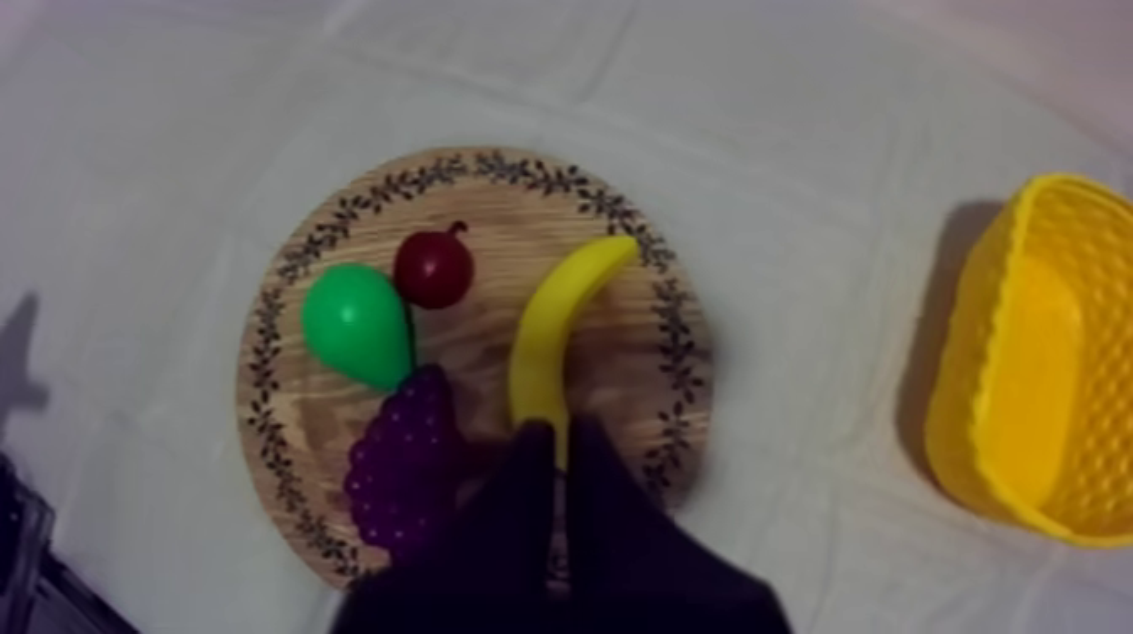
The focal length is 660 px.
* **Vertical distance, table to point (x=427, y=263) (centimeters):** 4.3
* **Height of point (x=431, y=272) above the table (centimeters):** 4.1
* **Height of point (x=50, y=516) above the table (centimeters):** 0.0
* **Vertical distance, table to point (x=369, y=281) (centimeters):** 5.0
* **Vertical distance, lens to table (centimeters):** 39.4
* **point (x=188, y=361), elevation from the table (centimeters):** 0.0
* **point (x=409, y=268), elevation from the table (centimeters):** 4.2
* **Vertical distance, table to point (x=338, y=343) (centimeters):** 5.1
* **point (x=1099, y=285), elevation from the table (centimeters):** 3.0
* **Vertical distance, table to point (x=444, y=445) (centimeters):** 2.9
